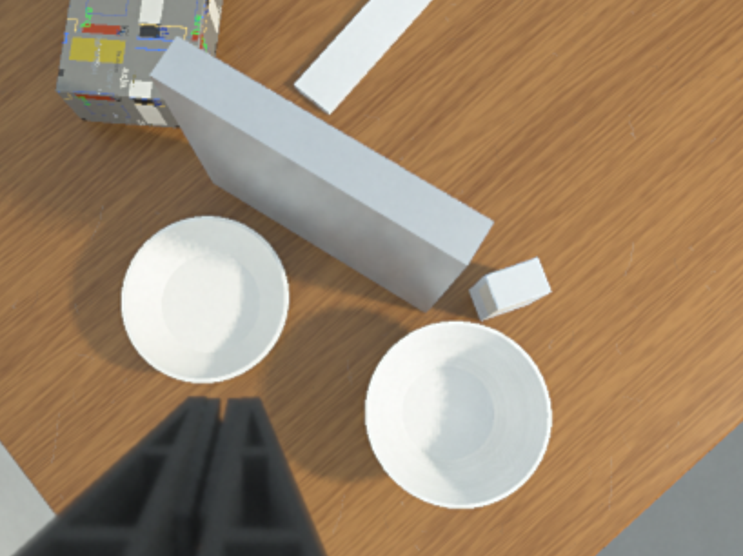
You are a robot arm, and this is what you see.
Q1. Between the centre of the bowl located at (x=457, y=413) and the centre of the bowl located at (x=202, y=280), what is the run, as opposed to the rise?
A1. roughly 6.1 inches

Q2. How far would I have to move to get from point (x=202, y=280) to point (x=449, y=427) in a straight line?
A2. roughly 6.7 inches

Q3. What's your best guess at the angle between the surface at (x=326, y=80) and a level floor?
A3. roughly 0 deg

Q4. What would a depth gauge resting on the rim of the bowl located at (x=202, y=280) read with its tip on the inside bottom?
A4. roughly 0.7 inches

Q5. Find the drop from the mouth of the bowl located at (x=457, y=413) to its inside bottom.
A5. roughly 1.5 inches

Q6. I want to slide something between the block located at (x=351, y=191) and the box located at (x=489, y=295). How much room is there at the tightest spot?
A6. roughly 0.6 inches

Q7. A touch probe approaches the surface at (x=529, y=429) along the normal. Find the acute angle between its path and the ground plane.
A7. roughly 28 deg

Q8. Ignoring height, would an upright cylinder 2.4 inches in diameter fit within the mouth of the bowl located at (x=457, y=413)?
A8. yes

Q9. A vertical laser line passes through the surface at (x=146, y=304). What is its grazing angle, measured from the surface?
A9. roughly 49 deg

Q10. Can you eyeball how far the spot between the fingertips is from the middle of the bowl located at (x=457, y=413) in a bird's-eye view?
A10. roughly 3.1 inches

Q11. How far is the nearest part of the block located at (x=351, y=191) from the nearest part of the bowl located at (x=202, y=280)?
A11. roughly 0.6 inches

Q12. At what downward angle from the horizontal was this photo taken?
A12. roughly 80 deg

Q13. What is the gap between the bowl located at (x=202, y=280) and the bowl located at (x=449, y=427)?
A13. roughly 2.3 inches

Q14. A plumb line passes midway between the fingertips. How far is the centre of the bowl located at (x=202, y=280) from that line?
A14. roughly 3.5 inches

